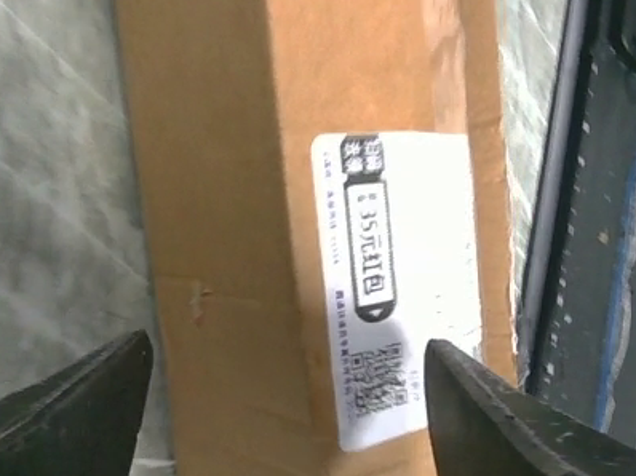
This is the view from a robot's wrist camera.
- distance from the spot at 408,117 to the spot at 306,296 (mm): 53
- the spot at 37,237 z-depth (mm): 176
- Euclidean the spot at 301,208–the spot at 48,67 (mm): 93
